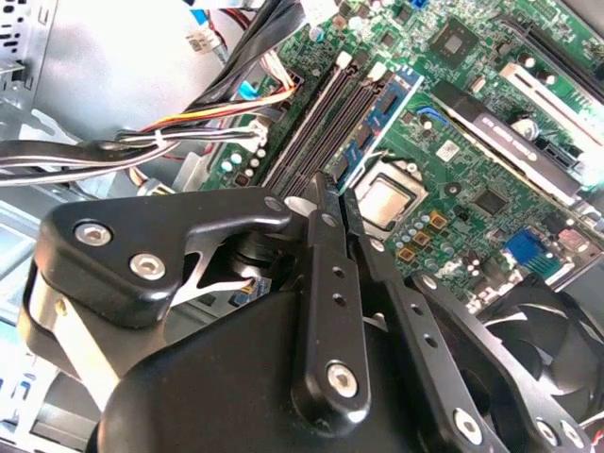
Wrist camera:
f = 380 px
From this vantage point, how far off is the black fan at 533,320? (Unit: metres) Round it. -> 0.24
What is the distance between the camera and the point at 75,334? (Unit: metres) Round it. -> 0.07
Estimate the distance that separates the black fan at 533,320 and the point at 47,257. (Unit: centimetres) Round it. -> 26
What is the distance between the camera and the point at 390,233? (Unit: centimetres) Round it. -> 29
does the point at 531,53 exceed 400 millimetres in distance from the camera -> No
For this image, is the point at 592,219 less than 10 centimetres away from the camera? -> No
